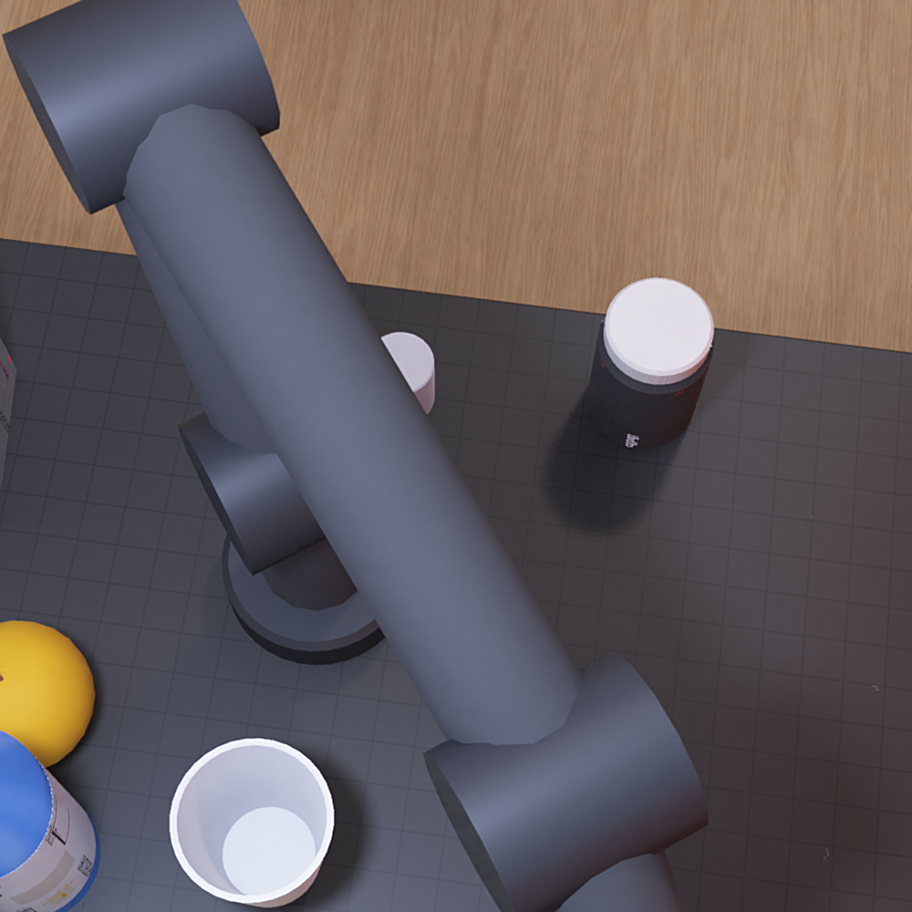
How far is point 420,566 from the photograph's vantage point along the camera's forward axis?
0.689 metres

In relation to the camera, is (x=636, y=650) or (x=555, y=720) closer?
(x=555, y=720)

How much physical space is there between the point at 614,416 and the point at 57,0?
46.93 inches

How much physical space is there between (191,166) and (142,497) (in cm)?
36.1

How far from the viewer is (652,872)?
69.9 centimetres

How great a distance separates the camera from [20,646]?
92.2 cm

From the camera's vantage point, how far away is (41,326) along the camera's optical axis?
1063mm

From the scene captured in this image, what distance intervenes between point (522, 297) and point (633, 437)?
0.844 meters

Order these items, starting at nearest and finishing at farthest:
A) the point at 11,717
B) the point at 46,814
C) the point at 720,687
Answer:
the point at 46,814 → the point at 11,717 → the point at 720,687

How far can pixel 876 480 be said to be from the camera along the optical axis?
1.032 metres

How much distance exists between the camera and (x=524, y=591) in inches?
27.74

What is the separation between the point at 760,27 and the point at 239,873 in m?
1.299

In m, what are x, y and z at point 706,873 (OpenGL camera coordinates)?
(0.129, -0.215, -0.951)

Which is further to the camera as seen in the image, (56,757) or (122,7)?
(56,757)

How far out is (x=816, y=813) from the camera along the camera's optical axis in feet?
3.159

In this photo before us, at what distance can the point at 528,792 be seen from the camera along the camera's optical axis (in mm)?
675

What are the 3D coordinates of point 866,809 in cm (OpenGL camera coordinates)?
(21.4, -18.4, -96.4)
